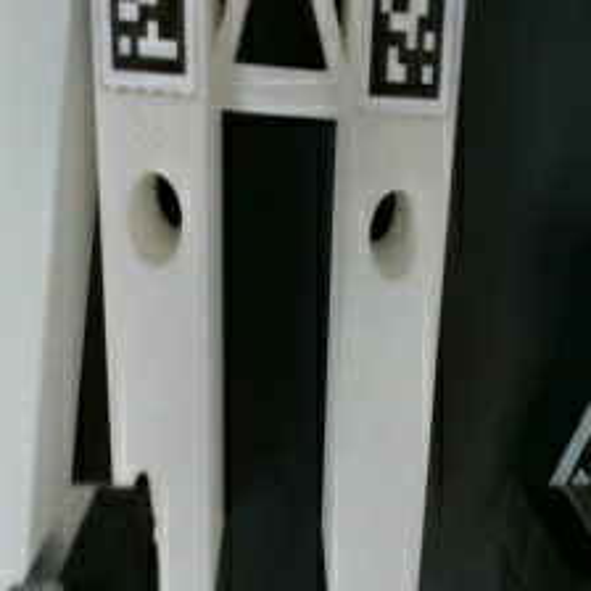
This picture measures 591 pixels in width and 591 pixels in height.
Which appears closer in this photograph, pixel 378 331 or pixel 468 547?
pixel 378 331

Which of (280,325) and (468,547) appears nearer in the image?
(280,325)

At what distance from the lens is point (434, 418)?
16.7 cm

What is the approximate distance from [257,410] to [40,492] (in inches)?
2.92

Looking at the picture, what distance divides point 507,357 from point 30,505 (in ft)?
0.567

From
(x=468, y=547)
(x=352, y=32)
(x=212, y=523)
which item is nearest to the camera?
(x=352, y=32)

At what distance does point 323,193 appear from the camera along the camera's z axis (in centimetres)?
15.2

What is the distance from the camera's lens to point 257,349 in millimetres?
158

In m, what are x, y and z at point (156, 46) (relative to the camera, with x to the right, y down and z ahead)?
(-0.038, -0.037, 0.112)

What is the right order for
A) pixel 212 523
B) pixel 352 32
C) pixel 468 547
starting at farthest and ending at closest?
pixel 468 547
pixel 212 523
pixel 352 32

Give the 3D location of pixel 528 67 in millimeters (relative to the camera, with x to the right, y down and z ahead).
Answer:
(80, -44, 147)

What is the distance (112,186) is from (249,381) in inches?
2.55

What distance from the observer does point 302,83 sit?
12.4cm

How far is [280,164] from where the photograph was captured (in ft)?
0.485

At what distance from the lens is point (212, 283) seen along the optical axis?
127 mm

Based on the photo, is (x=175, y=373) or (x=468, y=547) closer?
(x=175, y=373)

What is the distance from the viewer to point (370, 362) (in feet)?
0.425

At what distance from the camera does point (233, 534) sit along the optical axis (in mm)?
170

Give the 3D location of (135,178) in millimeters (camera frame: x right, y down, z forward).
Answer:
(-46, -18, 118)

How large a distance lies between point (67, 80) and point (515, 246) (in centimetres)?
15.4

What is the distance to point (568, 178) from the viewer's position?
15.3cm

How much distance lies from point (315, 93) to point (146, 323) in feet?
0.208

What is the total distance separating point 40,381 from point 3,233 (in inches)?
1.07
